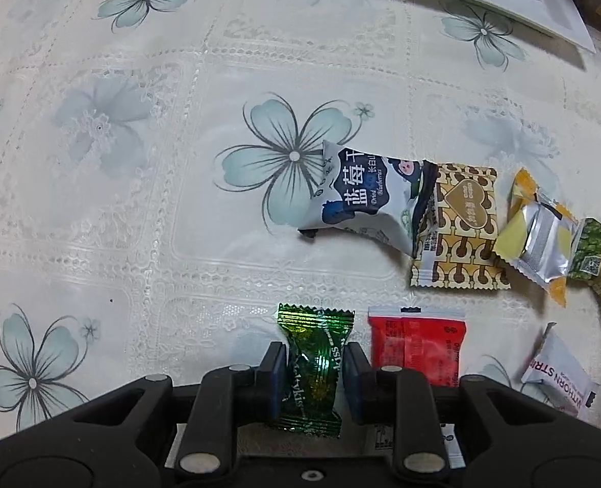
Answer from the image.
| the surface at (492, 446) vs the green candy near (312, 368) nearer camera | the surface at (492, 446) |
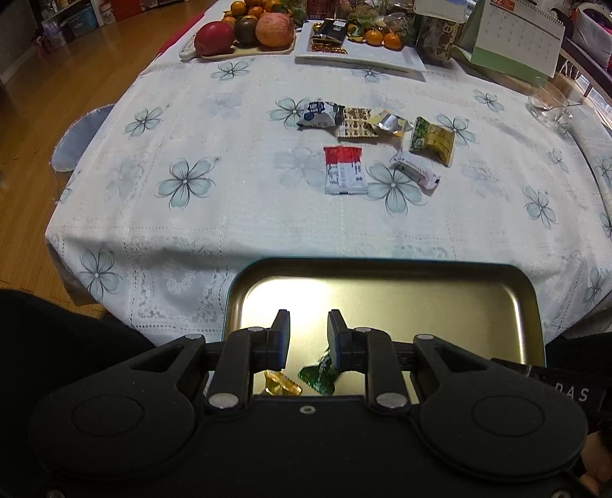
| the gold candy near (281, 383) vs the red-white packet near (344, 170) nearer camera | the gold candy |
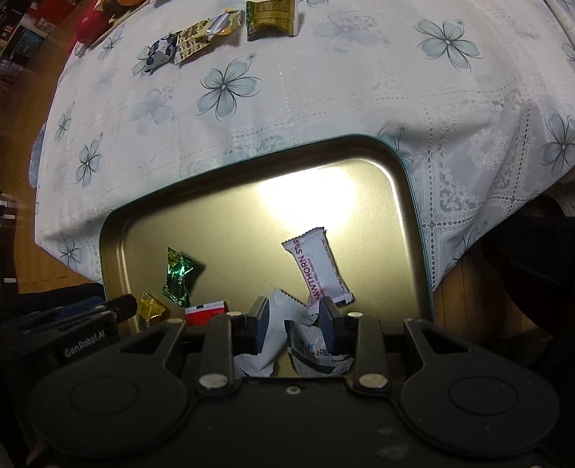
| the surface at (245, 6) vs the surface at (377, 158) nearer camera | the surface at (377, 158) |
